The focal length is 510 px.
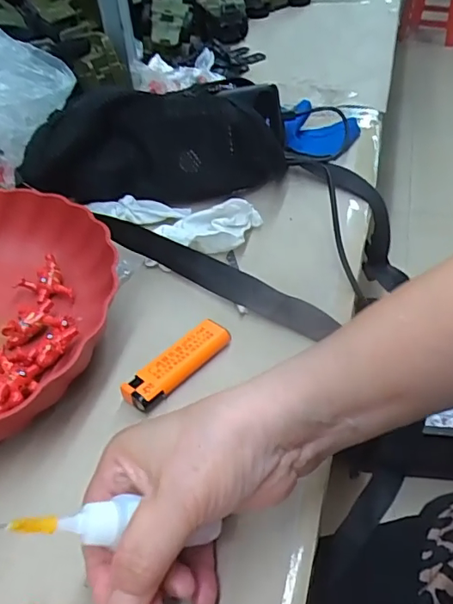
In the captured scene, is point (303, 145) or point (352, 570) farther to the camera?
point (303, 145)

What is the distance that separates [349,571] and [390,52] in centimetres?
100.0

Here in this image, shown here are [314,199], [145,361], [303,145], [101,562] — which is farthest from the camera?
[303,145]

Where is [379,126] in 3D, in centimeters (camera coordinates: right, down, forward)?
(18.9, -21.6, 62.8)

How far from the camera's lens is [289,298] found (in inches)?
15.00

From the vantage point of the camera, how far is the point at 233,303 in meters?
0.385

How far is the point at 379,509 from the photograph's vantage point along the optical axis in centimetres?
40.7

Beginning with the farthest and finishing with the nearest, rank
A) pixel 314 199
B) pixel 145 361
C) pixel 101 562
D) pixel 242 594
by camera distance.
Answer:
pixel 314 199 → pixel 145 361 → pixel 242 594 → pixel 101 562

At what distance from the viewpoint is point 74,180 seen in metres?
0.476

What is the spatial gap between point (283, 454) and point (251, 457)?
0.019 meters

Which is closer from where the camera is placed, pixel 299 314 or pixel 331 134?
pixel 299 314

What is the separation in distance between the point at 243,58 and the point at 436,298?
0.734m

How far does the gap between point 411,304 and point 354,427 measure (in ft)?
0.239

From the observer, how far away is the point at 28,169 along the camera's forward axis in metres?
0.449

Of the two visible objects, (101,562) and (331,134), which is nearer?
(101,562)

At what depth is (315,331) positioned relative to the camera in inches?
14.27

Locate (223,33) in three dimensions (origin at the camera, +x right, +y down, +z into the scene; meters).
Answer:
(-0.005, -0.492, 0.935)

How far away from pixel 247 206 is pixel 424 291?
0.214 m

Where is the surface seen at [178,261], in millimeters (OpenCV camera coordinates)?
(-39, -33, 408)

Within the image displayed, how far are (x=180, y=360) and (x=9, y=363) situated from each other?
111mm

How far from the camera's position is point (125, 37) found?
75.0cm

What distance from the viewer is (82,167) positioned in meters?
0.473

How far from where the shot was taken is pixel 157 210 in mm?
490
